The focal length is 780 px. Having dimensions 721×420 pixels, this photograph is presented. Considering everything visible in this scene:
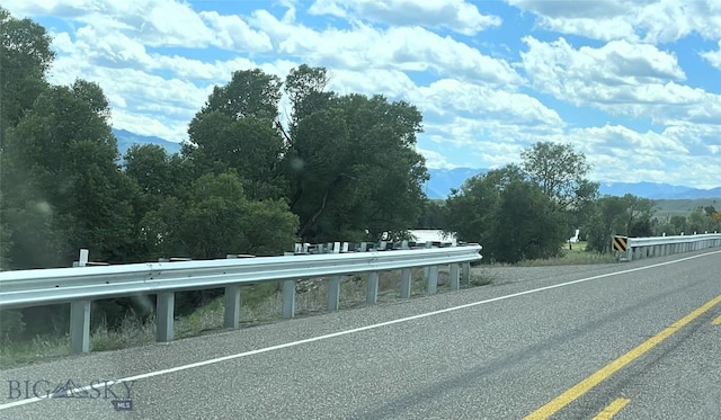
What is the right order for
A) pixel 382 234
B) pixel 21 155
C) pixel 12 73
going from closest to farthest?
pixel 21 155
pixel 12 73
pixel 382 234

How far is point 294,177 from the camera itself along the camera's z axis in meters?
63.8

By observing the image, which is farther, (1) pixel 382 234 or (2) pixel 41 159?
(1) pixel 382 234

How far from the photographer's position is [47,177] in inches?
1671

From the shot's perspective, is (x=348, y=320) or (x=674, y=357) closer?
(x=674, y=357)

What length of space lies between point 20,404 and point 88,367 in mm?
1516

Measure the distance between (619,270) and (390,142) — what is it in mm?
42881

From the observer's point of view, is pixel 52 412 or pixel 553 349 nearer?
pixel 52 412

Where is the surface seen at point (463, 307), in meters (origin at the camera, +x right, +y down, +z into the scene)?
(1.67, 1.59, 12.59)

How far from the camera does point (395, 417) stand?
598 centimetres

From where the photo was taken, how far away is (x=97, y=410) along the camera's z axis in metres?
6.13

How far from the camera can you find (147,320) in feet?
43.5

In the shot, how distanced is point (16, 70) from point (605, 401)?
51.9 meters

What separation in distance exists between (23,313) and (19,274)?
32346 mm

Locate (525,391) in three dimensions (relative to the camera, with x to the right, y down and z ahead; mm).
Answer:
(1446, 1589, 6809)

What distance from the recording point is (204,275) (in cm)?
1023

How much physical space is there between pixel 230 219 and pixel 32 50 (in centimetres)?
1802

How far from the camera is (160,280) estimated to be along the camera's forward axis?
31.3 feet

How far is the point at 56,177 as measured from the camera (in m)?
43.4

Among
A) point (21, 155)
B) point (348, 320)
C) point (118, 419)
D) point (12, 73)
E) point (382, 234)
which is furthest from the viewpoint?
point (382, 234)

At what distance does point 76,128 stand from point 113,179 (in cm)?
366

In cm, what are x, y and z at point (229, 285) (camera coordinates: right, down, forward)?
(-180, 103, 1063)

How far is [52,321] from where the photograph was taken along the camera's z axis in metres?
37.4
